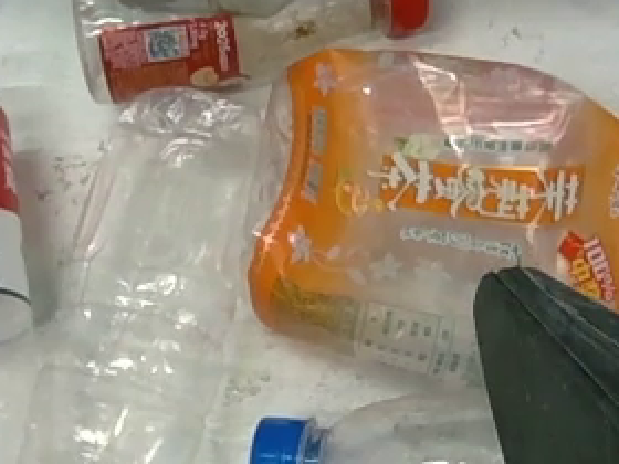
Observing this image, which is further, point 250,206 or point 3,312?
point 250,206

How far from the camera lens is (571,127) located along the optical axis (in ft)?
1.136

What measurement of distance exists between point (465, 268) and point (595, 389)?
229mm

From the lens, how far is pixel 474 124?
1.167 ft

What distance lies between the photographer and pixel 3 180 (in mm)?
378

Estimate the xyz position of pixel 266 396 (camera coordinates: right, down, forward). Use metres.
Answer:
(-0.017, 0.062, 0.371)

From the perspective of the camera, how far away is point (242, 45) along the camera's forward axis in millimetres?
386

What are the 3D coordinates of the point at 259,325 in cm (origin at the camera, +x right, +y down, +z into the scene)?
(-2.0, 3.7, 38.3)

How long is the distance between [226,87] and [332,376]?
0.413 ft

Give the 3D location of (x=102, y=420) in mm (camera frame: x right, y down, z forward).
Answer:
(-78, 71, 361)

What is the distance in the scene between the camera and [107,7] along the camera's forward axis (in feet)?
1.255

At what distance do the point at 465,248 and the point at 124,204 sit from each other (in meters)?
0.153

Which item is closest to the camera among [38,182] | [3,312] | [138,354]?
[3,312]

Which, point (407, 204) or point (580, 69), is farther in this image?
point (580, 69)

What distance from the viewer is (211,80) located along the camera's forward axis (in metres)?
0.394

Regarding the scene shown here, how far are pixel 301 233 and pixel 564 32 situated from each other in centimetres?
16.7

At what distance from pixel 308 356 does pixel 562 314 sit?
0.854ft

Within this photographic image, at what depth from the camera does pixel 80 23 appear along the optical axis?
1.250ft

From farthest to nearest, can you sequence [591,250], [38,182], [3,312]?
1. [38,182]
2. [3,312]
3. [591,250]

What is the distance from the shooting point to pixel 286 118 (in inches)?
13.98

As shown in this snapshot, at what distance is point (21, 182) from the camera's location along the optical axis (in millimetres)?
424

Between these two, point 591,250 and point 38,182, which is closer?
point 591,250

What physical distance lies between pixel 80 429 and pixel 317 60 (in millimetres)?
162
